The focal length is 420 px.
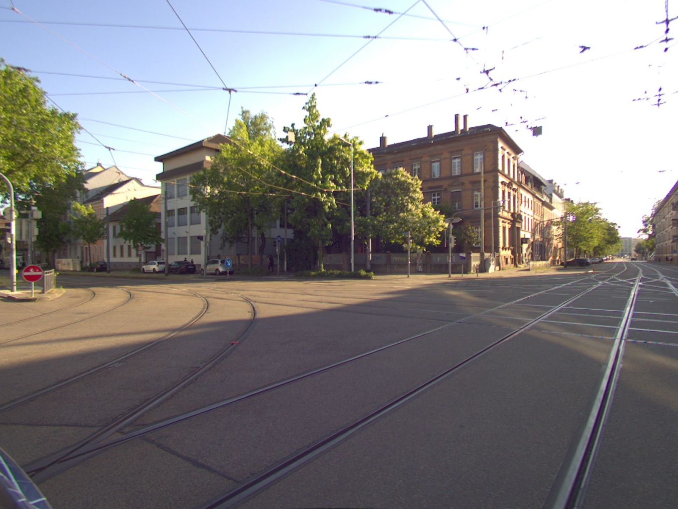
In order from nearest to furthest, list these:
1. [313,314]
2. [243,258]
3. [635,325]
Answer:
[635,325]
[313,314]
[243,258]

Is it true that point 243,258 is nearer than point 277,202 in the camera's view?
No

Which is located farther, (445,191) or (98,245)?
(98,245)

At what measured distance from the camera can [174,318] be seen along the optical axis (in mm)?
11403

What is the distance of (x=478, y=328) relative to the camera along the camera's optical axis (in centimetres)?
910

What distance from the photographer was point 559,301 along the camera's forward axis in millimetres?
14421

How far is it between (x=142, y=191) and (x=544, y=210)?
2896 inches

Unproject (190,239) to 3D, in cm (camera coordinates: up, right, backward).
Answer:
(191, -1903, -5412)

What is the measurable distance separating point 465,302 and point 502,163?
40574 millimetres

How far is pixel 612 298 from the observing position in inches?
592

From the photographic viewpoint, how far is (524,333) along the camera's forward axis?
8541mm

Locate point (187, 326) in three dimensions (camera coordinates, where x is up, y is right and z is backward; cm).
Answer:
(-164, -356, -997)

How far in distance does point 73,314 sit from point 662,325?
1536 cm

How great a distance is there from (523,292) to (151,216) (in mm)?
49113

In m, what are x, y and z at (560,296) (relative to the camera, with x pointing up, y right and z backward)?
(-1.56, 8.46, -16.16)

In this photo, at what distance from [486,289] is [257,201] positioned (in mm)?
22895

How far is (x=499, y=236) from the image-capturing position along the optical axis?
4727 cm

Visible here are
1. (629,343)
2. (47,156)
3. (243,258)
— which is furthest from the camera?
(243,258)

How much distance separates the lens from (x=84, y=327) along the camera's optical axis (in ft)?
32.5

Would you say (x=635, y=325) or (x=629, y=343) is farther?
(x=635, y=325)

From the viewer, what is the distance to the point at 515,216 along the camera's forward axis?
53.2 metres

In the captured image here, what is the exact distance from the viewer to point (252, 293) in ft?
66.8

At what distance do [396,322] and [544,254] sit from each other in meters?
76.2
